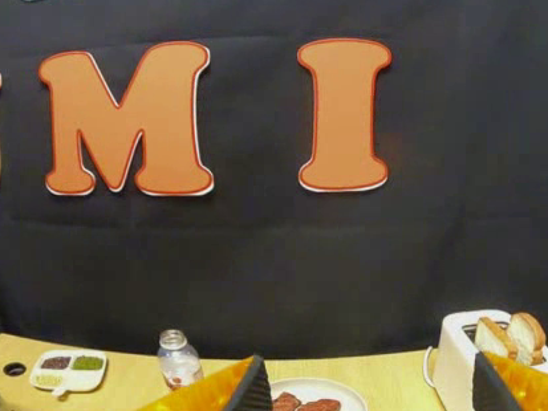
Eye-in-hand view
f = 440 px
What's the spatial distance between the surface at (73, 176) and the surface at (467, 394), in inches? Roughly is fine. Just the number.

32

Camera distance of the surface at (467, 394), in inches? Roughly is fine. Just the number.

19

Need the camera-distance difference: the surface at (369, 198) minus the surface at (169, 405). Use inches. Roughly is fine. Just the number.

26

